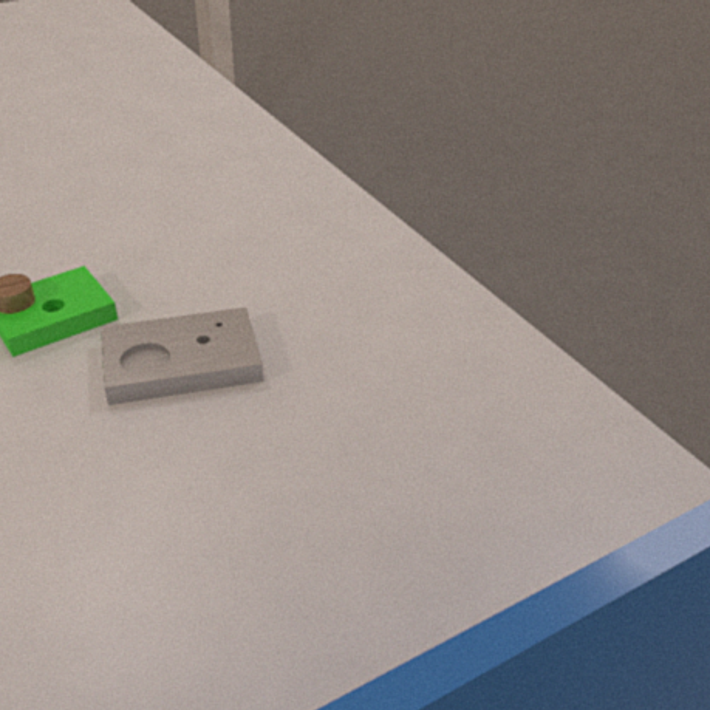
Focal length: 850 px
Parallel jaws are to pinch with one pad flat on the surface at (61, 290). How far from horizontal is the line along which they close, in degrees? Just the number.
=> 90
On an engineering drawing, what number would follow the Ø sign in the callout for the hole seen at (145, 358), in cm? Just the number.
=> 5
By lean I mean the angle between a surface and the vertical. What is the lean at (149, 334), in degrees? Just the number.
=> 89
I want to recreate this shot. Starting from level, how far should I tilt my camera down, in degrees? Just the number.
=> 39
